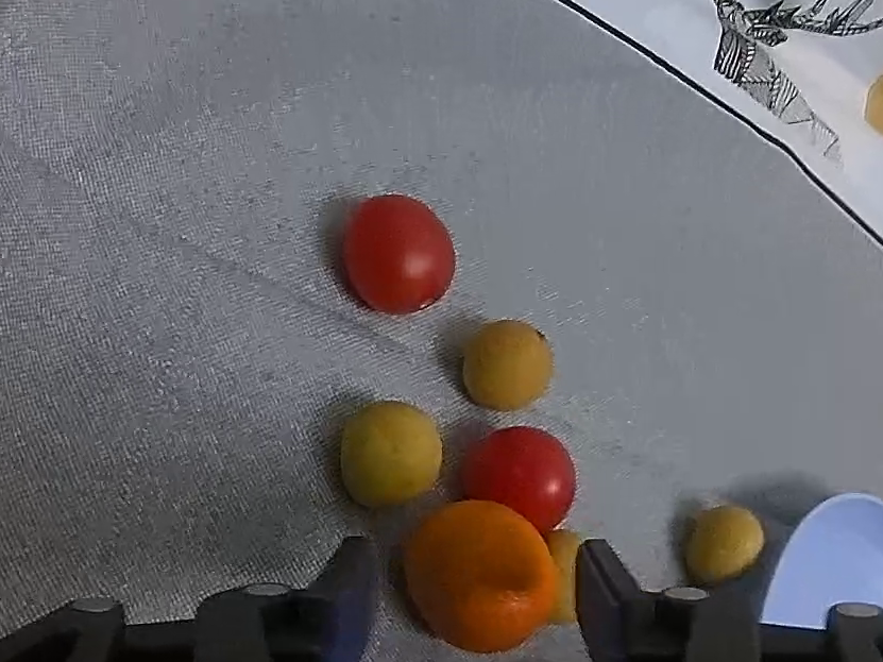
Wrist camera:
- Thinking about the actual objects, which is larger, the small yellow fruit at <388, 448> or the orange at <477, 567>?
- the orange
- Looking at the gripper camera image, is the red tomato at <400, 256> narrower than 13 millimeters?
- no
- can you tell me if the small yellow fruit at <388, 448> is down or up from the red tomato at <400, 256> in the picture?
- down
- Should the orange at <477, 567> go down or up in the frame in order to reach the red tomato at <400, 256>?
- up
